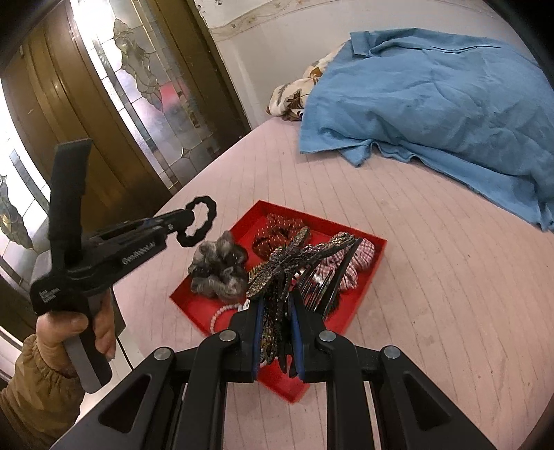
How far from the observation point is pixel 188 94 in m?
0.79

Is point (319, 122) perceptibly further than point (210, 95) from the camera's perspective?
No

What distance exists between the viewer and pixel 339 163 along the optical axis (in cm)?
46.0

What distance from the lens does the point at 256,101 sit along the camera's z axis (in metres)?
1.03

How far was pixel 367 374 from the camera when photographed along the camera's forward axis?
61mm

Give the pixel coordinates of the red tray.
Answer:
(360, 298)

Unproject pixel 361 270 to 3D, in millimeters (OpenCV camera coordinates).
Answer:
(116, 40, 262)

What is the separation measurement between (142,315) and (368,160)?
595 mm

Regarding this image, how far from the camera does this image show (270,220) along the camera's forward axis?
0.35m

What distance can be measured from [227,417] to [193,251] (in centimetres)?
30.9

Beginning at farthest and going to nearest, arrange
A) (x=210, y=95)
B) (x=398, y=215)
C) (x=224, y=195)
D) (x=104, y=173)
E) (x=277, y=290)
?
(x=210, y=95), (x=104, y=173), (x=224, y=195), (x=398, y=215), (x=277, y=290)

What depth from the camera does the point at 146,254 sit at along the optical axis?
0.436 feet

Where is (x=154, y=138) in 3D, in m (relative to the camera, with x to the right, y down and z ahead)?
(-0.531, -0.455, 0.770)

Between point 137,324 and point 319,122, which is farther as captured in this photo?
point 319,122

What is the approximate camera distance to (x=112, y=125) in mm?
587

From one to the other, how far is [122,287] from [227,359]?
50.1 centimetres

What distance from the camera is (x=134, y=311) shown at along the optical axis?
356 millimetres

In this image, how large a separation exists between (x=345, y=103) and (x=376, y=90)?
0.318 feet
